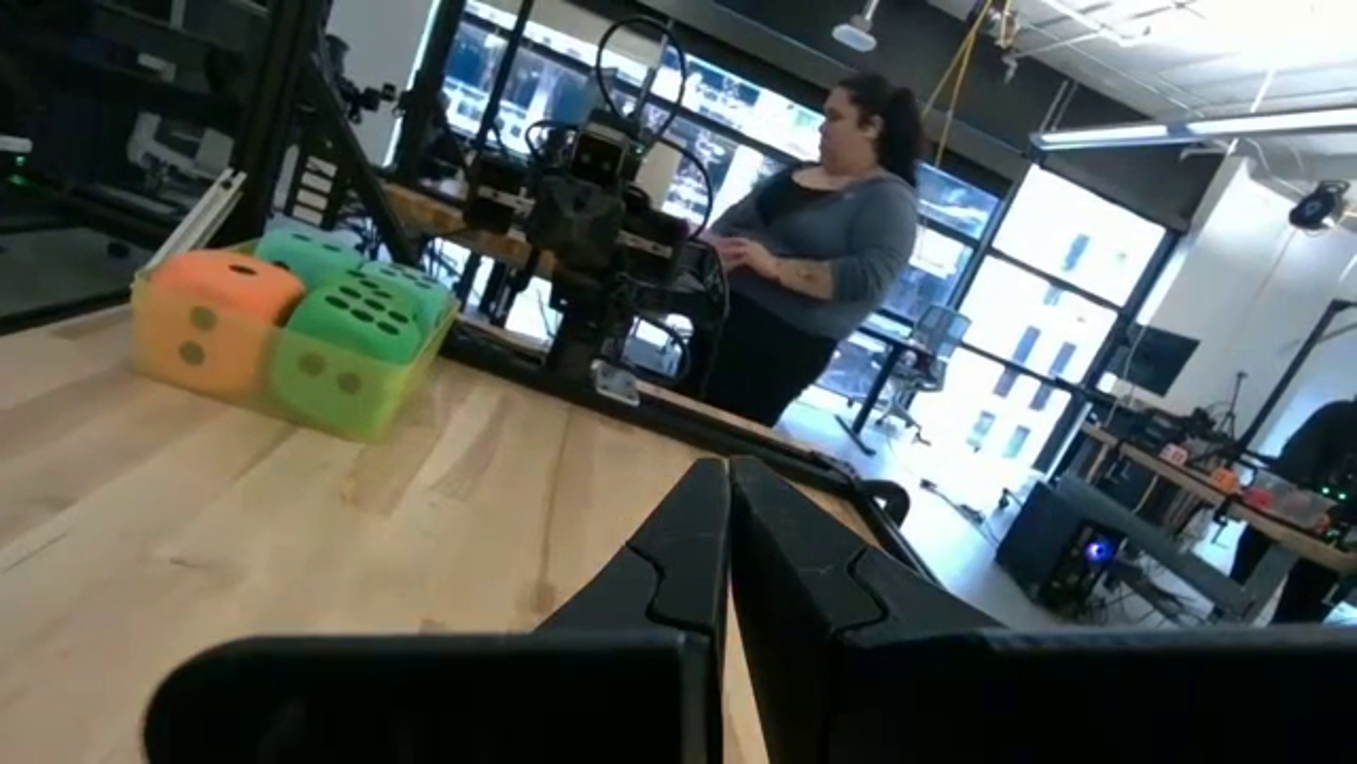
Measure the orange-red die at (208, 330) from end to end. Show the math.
Actual span ≈ 9.9 cm
Opposite edges: (190, 386), (234, 253)
Span in the image = √((234 - 190)² + (386 - 253)²) = 140 px
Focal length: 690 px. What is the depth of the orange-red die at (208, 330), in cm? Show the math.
Distance from the camera = focal length × actual span / span in the image = 690 × 9.9 / 140 = 48.8 cm
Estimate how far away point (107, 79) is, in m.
0.70
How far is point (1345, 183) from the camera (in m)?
4.45
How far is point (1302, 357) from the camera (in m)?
3.48
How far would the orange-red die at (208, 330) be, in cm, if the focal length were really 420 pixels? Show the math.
Distance from the camera = focal length × actual span / span in the image = 420 × 9.9 / 140 = 29.7 cm
